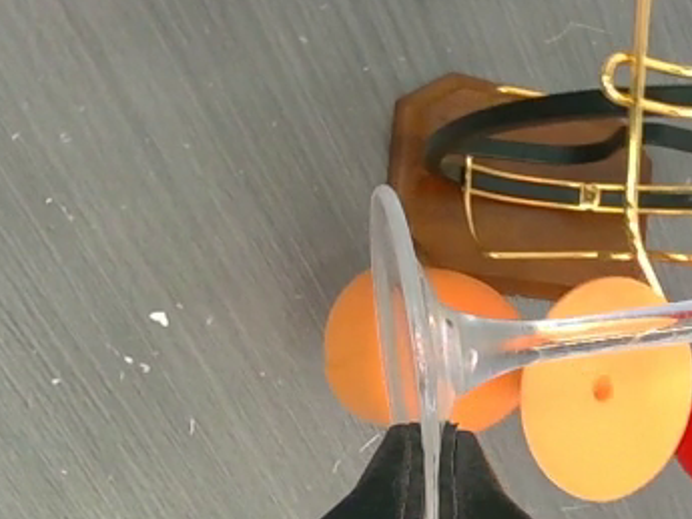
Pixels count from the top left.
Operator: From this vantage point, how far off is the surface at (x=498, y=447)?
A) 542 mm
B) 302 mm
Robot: A
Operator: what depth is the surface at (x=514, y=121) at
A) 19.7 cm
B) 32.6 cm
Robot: B
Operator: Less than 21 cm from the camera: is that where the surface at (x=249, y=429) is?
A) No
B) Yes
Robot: A
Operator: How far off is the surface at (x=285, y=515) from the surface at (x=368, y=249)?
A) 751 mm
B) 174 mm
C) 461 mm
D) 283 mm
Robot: B
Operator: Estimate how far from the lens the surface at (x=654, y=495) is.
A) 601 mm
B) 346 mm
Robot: A
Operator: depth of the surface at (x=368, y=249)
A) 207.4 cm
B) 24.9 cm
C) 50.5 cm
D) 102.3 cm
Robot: C
